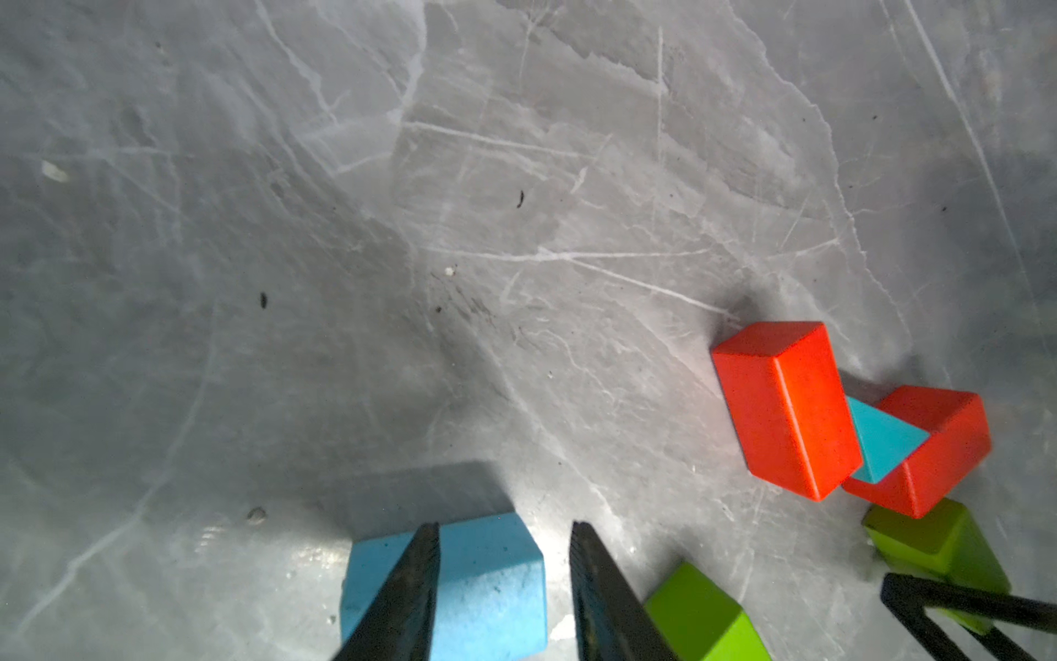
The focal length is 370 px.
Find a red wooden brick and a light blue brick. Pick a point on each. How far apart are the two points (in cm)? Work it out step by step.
Red wooden brick: at (776, 366), depth: about 13.6 cm
Light blue brick: at (889, 439), depth: about 15.4 cm
Gap in the image plane: about 6.7 cm
Depth gap = 15.4 - 13.6 = 1.8 cm
Straight-line distance = sqrt(gap in the image plane^2 + depth gap^2) = sqrt(6.7^2 + 1.8^2) = 6.9 cm
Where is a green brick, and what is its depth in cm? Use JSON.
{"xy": [702, 623], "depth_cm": 13.5}
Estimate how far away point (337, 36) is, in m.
0.117
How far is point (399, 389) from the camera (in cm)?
12.6
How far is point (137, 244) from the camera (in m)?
0.104
